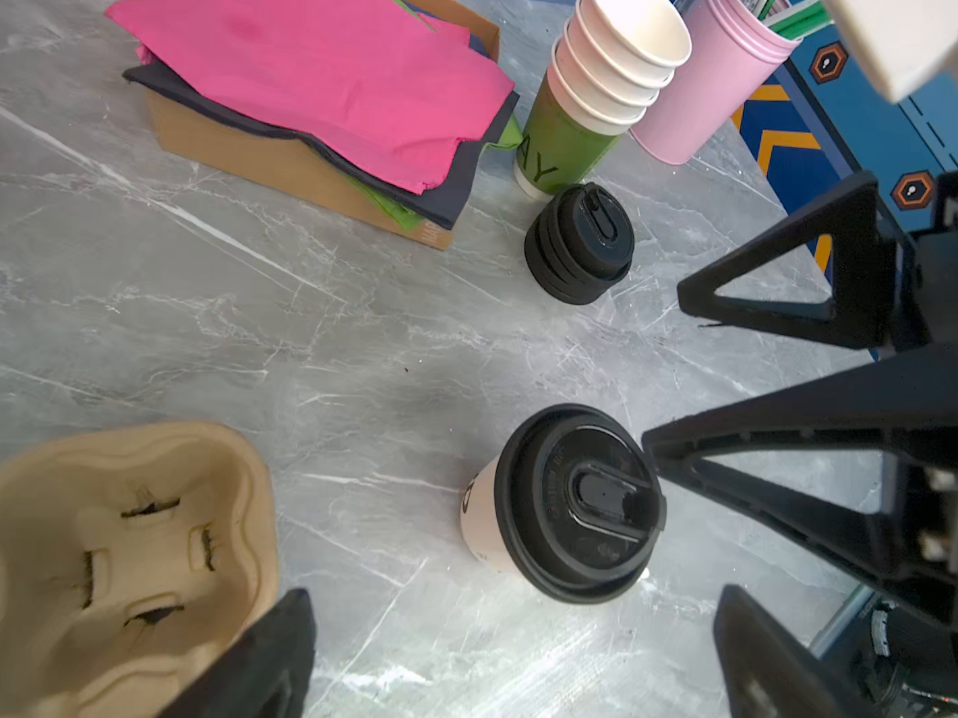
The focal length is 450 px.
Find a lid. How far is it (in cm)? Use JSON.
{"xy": [594, 222], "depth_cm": 38.1}
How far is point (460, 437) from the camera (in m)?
0.325
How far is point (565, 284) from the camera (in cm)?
39.0
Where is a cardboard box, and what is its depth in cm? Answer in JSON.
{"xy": [279, 164], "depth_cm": 31.0}
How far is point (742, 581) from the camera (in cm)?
38.2
